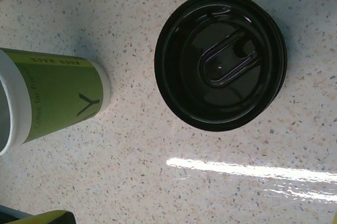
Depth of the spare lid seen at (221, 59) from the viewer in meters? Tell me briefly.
Around 0.186 m.

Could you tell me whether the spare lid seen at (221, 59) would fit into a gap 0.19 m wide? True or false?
True.

